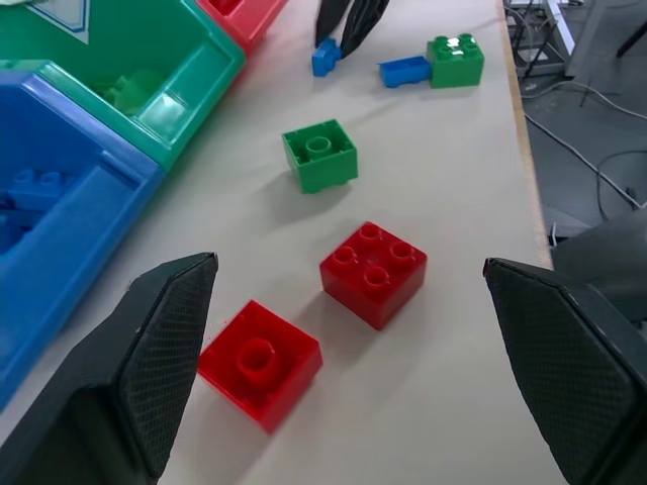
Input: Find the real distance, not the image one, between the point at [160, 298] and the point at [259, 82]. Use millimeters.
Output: ~277 mm
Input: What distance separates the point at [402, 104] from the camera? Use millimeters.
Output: ~271 mm
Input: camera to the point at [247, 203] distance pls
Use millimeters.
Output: ~229 mm
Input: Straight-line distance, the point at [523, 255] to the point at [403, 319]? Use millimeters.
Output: ~65 mm
